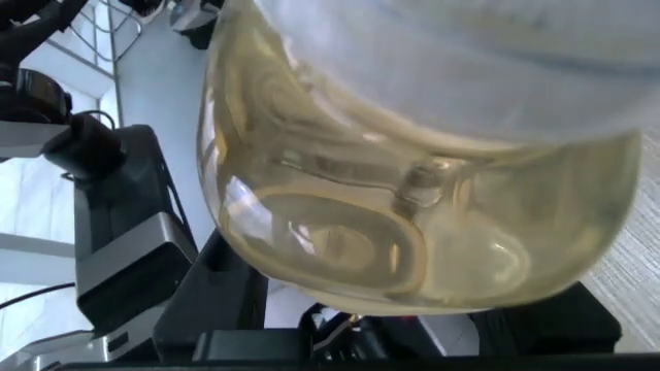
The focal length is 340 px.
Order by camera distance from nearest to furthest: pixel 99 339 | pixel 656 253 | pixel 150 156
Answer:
pixel 656 253 → pixel 99 339 → pixel 150 156

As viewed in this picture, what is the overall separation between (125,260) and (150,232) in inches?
1.60

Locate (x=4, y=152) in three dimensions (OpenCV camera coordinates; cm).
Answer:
(-36.9, -3.8, 37.6)

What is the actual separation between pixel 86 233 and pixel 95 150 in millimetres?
108

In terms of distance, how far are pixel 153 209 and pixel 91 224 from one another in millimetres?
90

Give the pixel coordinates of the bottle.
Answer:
(414, 164)

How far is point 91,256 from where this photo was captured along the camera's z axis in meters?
0.41

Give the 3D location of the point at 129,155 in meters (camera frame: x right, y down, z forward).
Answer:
(-0.287, -0.043, 0.478)

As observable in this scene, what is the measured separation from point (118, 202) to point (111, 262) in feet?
0.28

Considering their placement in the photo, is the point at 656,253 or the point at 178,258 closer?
the point at 656,253

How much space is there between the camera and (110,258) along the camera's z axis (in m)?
0.40

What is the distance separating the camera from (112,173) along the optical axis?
465 mm

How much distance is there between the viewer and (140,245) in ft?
1.28

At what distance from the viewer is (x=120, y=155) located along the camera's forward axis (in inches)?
18.53

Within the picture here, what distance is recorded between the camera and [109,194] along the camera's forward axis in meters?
0.45

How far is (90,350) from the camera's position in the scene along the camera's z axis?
1.169 feet

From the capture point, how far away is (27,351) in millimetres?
365

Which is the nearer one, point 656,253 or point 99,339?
point 656,253
